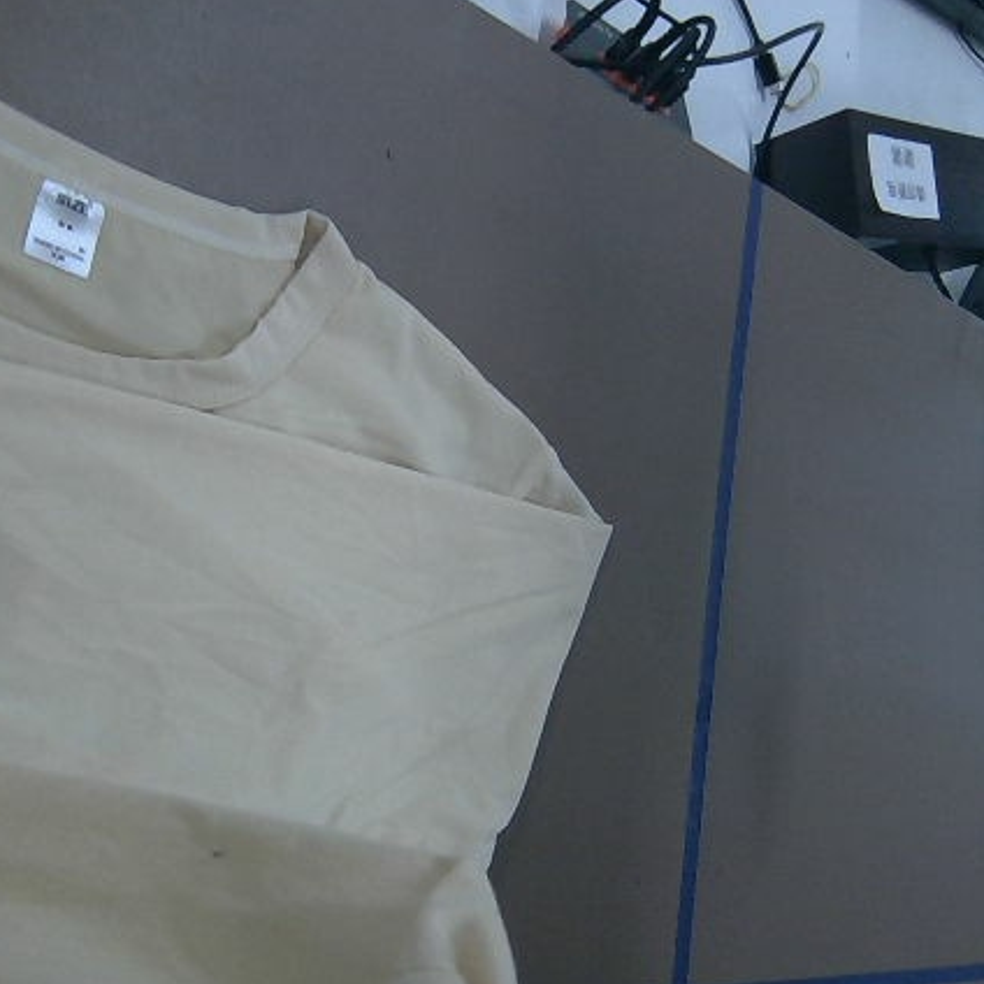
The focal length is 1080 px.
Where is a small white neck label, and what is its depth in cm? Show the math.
Location: (63, 228)
Edge pixels: (53, 266), (76, 191)
Apparent span = √((76 - 53)² + (266 - 191)²) = 78 px
Physical span ≈ 2.6 cm
Depth = focal length · physical span / apparent span = 1080 · 2.6 / 78 = 36.0 cm
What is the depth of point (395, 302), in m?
0.406
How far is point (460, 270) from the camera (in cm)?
42.9
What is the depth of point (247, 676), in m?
0.362
